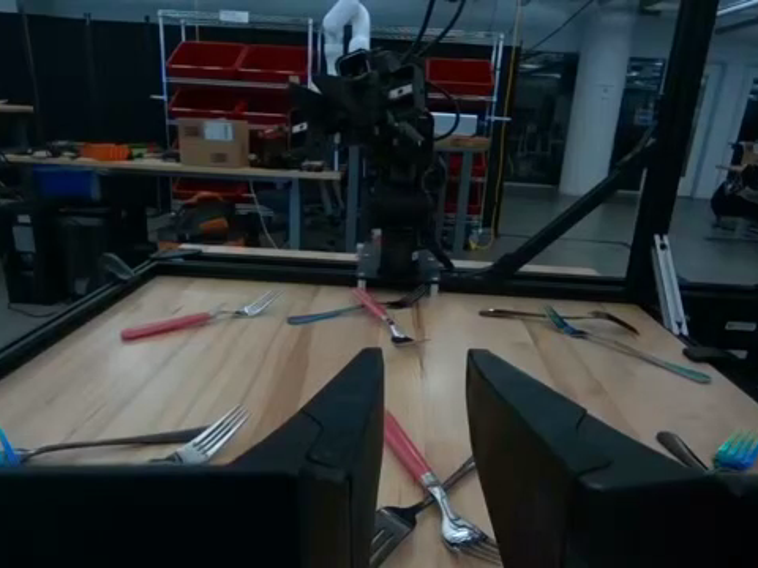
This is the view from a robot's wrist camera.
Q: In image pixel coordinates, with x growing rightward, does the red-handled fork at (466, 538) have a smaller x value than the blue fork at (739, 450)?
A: Yes
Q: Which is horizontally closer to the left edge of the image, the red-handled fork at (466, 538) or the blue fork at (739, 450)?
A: The red-handled fork
